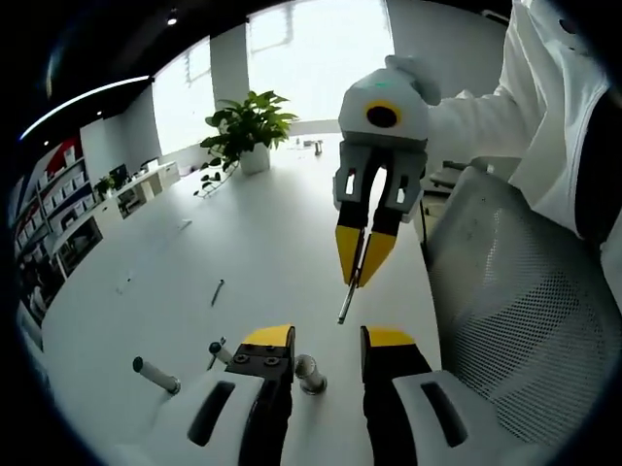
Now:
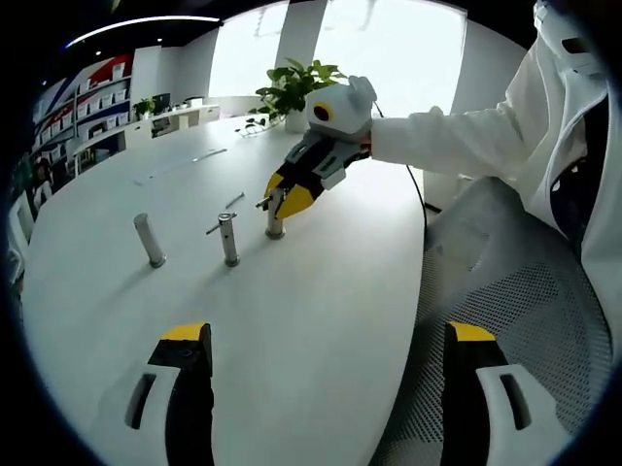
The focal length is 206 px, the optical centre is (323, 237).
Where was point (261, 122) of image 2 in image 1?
[216, 177]
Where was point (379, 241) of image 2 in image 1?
[380, 287]
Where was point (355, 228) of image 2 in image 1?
hidden
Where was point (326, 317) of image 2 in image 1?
[353, 400]
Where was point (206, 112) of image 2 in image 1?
[165, 171]
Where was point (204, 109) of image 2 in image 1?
[162, 169]
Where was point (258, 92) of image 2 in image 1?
[202, 145]
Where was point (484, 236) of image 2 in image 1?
[489, 245]
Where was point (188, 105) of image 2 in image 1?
[145, 170]
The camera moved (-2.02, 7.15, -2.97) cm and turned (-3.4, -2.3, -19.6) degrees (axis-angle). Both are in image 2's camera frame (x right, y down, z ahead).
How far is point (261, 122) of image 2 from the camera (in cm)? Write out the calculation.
Same point in image 1: (216, 177)
Lens distortion: too large to triangulate
Depth by eye ~ 65.2 cm
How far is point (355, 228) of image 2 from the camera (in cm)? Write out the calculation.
Same point in image 1: hidden, so can't triangulate
Depth by eye ~ 31.6 cm
